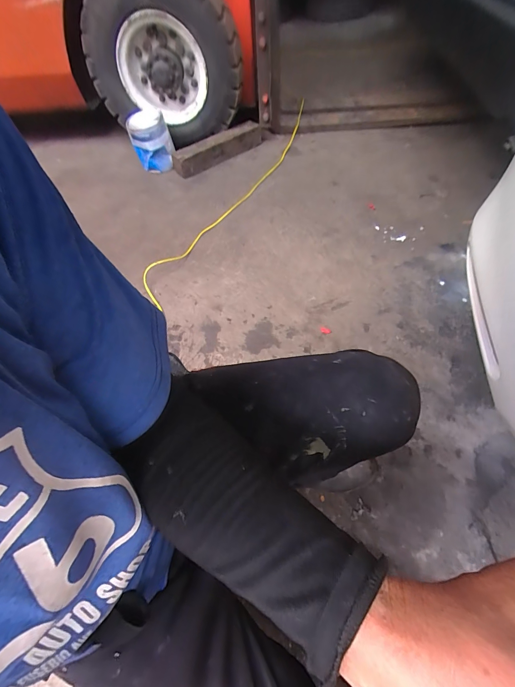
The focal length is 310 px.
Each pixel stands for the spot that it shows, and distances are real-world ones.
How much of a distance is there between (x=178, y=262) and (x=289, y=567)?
105.2 cm

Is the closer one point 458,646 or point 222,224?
point 458,646

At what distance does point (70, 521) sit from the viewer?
0.175 metres

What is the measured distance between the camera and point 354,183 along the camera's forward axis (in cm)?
125.6

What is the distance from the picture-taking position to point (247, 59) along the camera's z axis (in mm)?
1407

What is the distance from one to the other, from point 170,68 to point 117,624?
171.1 centimetres

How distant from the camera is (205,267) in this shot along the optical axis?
42.17 inches

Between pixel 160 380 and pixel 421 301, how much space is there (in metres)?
0.926

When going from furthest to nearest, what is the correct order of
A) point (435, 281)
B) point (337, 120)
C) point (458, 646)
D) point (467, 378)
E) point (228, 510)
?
1. point (337, 120)
2. point (435, 281)
3. point (467, 378)
4. point (228, 510)
5. point (458, 646)

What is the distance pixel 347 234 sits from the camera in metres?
1.124

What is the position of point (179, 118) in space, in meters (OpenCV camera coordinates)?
(-0.355, -1.024, 1.436)

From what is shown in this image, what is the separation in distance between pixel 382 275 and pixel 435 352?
31.3 centimetres

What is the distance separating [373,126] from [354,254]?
98.9 cm

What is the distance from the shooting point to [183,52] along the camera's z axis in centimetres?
126.6

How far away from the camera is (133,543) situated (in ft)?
0.775

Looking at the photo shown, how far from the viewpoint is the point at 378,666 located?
0.133 meters

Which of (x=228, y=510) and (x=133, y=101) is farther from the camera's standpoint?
(x=133, y=101)

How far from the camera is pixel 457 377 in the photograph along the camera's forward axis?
2.625ft

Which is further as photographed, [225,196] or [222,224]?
[225,196]

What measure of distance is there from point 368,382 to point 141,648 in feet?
1.231

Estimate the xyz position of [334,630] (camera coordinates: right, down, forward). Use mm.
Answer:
(35, 130, 142)

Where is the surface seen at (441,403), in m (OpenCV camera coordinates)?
(0.445, 0.146, 0.763)

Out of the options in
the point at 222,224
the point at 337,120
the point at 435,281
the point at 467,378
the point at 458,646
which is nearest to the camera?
the point at 458,646
